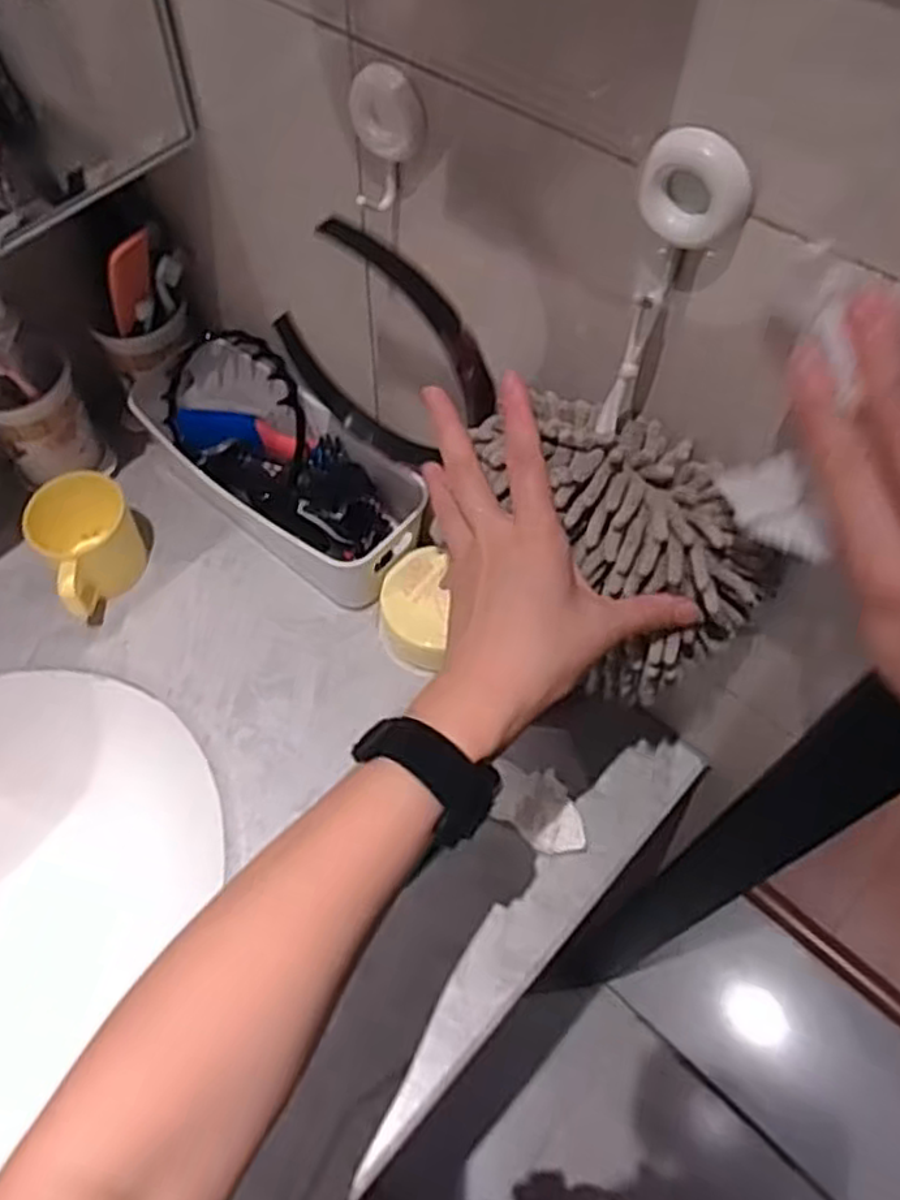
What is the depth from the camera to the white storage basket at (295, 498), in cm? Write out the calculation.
Opposite edges: (129, 382), (377, 602)
Real span across the line of sight ≈ 27.1 cm
Span in pixels = √((377 - 129)² + (602 - 382)²) = 332 px
Focal length ≈ 860 px
Distance = focal length × real span / span in pixels = 860 × 27.1 / 332 = 70.2 cm
